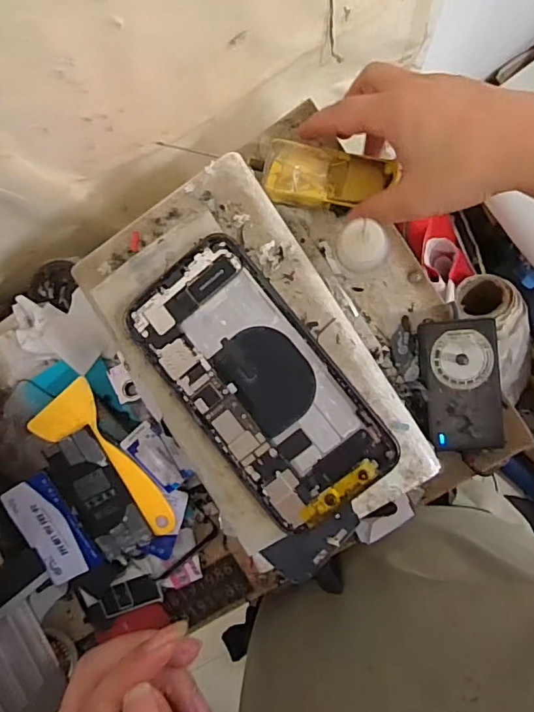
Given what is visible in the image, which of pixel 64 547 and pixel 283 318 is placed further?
pixel 64 547

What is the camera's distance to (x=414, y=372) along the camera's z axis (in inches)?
14.84

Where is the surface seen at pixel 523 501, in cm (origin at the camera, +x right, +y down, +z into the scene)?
(68.7, 39.1, 136.1)

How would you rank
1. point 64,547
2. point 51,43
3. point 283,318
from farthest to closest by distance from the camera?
point 64,547 → point 51,43 → point 283,318

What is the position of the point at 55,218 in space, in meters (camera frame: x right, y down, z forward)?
(-0.185, -0.121, 0.446)

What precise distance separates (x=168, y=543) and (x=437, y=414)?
22.4 cm

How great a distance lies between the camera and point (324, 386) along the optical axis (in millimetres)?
260

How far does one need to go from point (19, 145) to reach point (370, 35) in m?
0.318

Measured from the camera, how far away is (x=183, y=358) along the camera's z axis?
26.5 cm

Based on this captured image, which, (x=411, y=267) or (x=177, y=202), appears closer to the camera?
(x=177, y=202)

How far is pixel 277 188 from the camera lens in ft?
1.186

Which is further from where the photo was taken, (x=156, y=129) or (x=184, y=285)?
(x=156, y=129)

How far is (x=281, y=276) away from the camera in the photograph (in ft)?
1.034

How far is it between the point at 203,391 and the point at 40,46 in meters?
0.218

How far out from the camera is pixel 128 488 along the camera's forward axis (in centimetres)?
38.4

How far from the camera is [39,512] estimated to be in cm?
39.4

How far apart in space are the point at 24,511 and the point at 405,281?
0.342m

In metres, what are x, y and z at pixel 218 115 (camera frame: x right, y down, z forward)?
(-0.043, -0.213, 0.449)

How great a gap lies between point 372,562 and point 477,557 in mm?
81

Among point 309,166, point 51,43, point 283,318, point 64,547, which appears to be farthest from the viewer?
point 64,547

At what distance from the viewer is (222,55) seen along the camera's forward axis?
379mm

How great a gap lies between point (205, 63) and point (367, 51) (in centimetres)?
18.9

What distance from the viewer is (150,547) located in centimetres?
39.1
